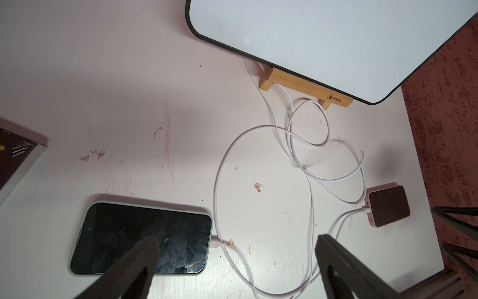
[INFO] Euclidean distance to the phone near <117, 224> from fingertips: 177 mm.
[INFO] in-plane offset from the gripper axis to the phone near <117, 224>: Left: 141 mm, then down: 76 mm.
